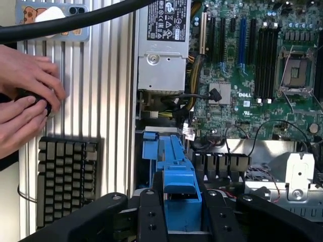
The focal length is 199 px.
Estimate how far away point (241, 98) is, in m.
0.415
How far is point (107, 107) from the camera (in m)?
0.434
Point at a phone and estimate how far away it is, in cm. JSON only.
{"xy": [28, 14], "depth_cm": 40.8}
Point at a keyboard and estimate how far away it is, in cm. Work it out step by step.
Pixel: (65, 176)
Opposite edges: (38, 182), (94, 184)
Size in pixels = sqrt((94 - 38)^2 + (184 - 182)^2) = 56 px
True size: about 12.1 cm
Distance from the camera = focal length * true size / size in pixels = 199 * 12.1 / 56 = 43.0 cm
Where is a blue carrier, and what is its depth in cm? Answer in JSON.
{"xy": [179, 189], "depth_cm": 11.0}
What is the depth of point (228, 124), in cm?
42.0
